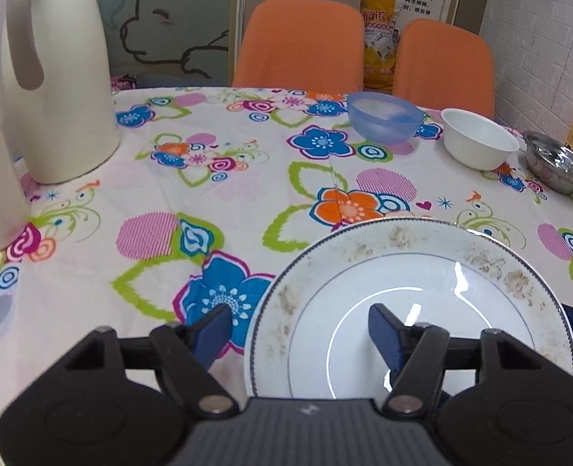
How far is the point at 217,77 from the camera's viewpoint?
136.8cm

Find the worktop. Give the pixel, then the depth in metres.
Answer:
(237, 186), 0.296 metres

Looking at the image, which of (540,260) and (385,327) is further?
(540,260)

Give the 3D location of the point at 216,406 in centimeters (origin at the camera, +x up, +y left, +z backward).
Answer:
(-3.6, 1.5, -6.0)

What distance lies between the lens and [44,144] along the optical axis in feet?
0.836

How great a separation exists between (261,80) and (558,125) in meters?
0.906

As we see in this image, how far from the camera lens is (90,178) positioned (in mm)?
296

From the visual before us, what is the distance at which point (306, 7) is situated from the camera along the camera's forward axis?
74.9cm

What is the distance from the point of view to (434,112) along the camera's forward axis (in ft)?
1.618

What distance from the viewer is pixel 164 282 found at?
8.28 inches

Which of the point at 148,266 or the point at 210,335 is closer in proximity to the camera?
the point at 210,335

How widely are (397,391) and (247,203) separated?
0.230 meters

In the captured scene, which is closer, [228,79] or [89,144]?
[89,144]

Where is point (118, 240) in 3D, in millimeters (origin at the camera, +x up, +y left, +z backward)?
(-6, 137, -237)

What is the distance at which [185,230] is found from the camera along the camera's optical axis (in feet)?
0.815

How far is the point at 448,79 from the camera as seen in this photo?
32.44 inches

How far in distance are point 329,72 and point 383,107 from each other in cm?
49.1

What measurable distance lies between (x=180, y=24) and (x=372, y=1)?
84.0 cm
